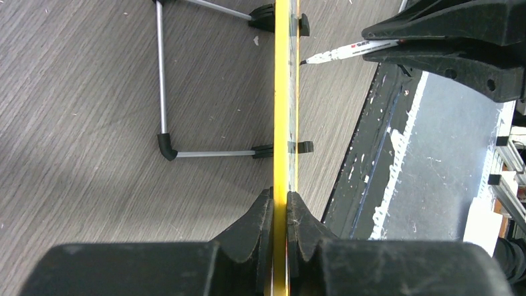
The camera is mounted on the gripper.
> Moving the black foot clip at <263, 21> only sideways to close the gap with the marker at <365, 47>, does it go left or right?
right
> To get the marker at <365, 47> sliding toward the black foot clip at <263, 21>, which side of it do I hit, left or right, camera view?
right
